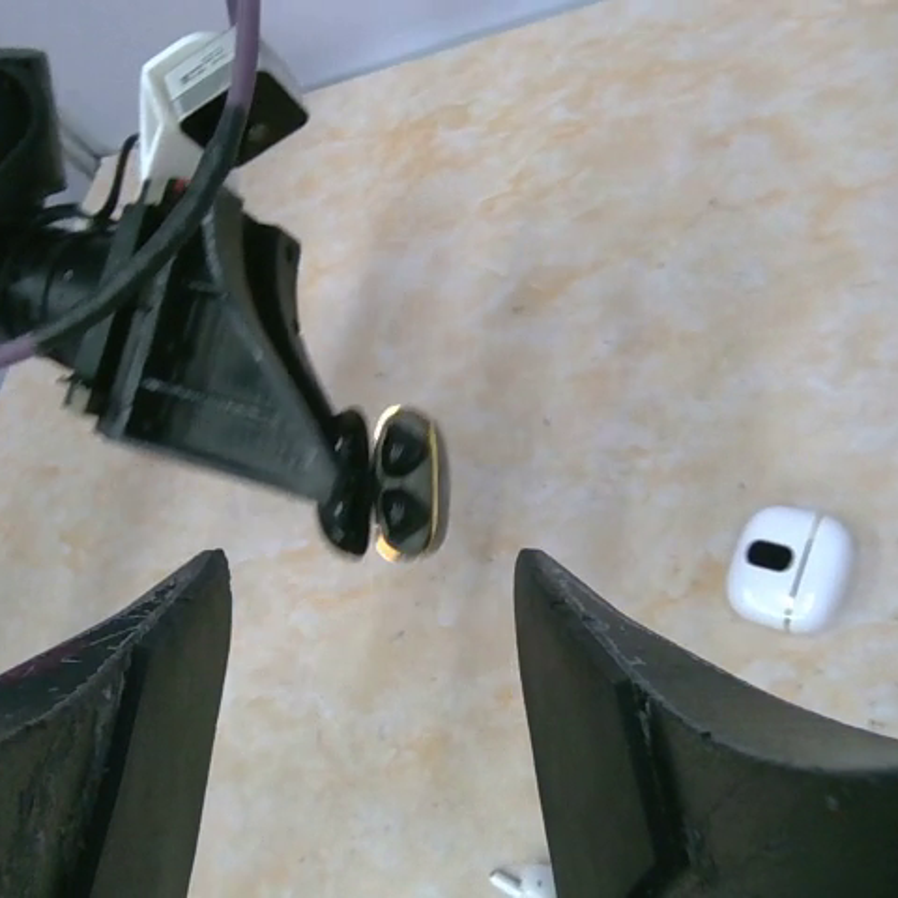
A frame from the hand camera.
What lateral correction lines the TCP up with the white charging case near (792, 562)?
=> 17.1 cm to the right
Would the white charging case near (792, 562) remain out ahead of the end effector after it moves 6 cm forward? True or false?
=> True
